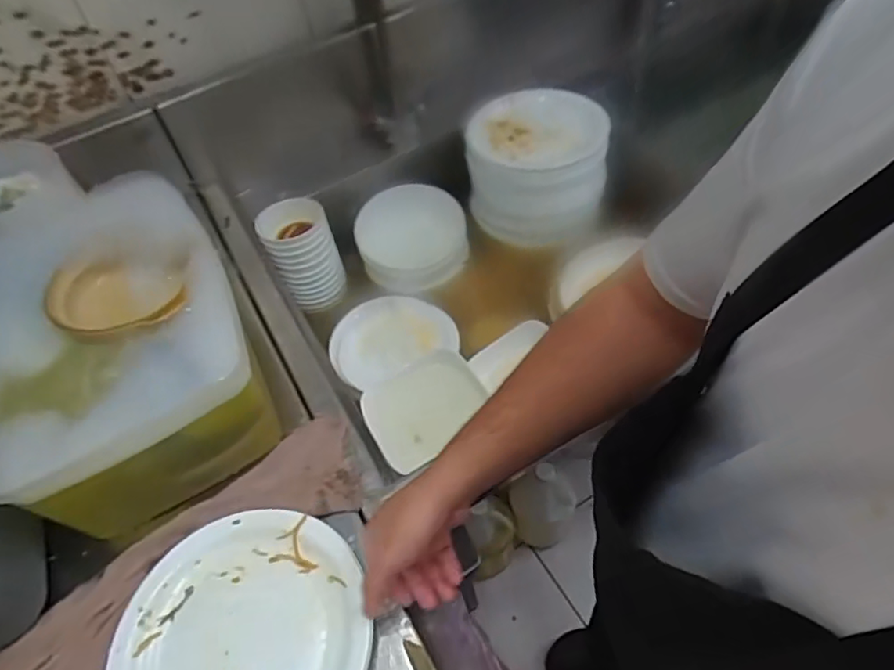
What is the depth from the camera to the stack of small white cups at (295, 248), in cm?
95.9
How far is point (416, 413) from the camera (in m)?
0.74
